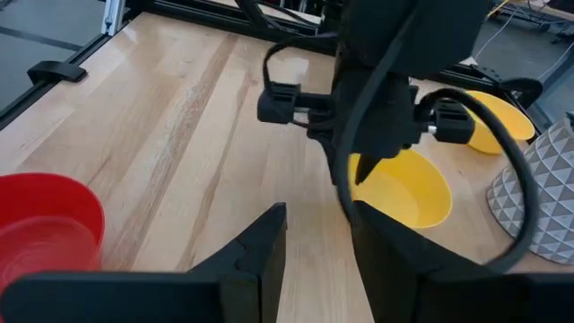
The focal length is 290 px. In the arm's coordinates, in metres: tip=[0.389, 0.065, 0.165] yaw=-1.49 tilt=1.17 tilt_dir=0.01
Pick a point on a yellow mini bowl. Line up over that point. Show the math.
Yellow mini bowl: pixel (404, 199)
Where the gripper would land: below the image
Offset right in the image: about 0.155 m
Offset up in the image: about 0.149 m
Image right, in the arm's axes = (cos(yaw), sin(yaw)) = (cos(-1.49), sin(-1.49)) = (0.081, -0.997)
Image up, in the arm's axes = (-sin(yaw), cos(yaw)) = (0.997, 0.081)
Move = offset right * image right + offset up * image up = 0.155 * (0.081, -0.997) + 0.149 * (0.997, 0.081) = (0.161, -0.142) m
Goal = tip + move = (0.389, 0.065) + (0.161, -0.142) = (0.550, -0.077) m
Length of the move = sqrt(0.161^2 + (-0.142)^2) = 0.215 m
Lined up already (within 0.02 m)? 0.215 >= 0.02, so no
